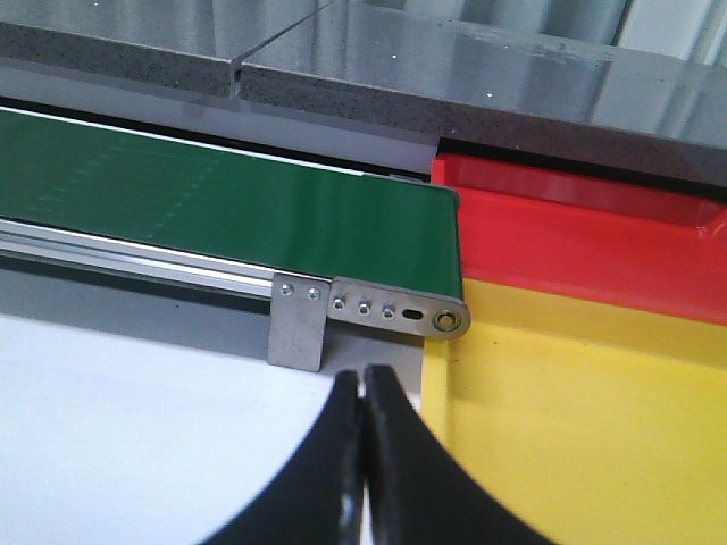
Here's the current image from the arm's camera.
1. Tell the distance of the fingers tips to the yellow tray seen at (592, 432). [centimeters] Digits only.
26.9
